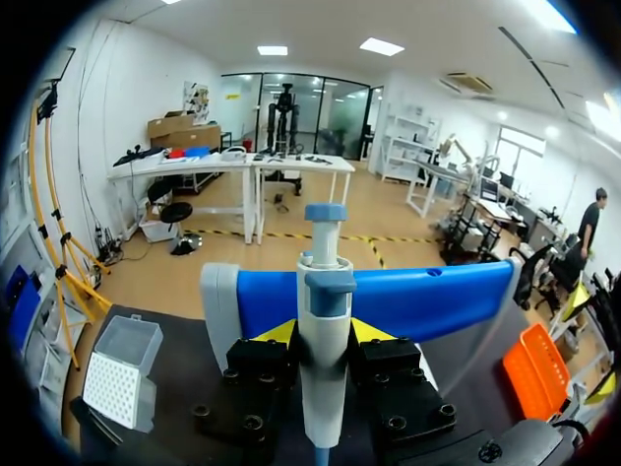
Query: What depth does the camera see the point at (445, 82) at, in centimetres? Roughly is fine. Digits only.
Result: 263
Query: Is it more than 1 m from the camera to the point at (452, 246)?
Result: yes
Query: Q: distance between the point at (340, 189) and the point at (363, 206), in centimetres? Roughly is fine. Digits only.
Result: 63
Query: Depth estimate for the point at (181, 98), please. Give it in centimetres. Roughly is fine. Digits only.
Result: 263
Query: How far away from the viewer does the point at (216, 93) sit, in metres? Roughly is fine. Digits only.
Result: 3.95
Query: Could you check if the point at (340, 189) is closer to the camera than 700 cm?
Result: yes
